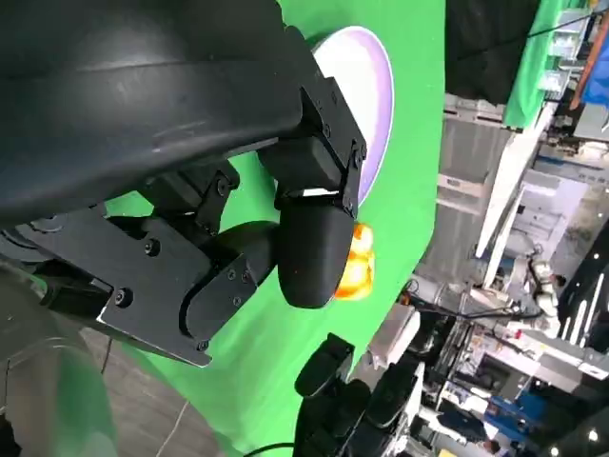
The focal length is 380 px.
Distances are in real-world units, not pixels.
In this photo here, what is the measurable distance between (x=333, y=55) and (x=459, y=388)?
384.5cm

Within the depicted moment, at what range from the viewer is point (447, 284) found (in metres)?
2.99

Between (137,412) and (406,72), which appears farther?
(137,412)

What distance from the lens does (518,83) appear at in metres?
0.96

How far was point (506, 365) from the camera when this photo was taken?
3.34m

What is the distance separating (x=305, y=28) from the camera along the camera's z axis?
0.30 m

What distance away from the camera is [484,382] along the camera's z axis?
346.8 cm

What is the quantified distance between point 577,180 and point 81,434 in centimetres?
499.5

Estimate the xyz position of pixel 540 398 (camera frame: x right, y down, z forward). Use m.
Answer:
(2.446, 1.791, 3.920)

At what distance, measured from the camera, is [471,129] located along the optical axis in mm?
2829

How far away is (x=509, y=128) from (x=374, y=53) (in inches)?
34.56

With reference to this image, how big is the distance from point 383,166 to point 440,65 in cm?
20.4

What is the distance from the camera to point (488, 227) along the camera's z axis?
143.2 cm

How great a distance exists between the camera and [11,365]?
14.15 inches

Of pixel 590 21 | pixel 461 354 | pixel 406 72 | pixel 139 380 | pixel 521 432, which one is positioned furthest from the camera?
pixel 521 432

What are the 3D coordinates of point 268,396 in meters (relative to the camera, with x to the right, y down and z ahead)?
(-0.051, 0.210, 0.468)

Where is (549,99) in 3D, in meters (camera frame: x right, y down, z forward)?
(0.714, -0.390, 1.103)

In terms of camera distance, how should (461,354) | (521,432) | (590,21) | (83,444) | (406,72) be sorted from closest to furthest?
(83,444) < (406,72) < (590,21) < (461,354) < (521,432)

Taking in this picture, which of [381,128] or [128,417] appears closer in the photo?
[381,128]

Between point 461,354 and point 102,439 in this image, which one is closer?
point 102,439

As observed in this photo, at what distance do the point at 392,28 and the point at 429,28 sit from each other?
115 millimetres

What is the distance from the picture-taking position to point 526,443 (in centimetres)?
386.9

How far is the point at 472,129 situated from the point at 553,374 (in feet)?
8.13
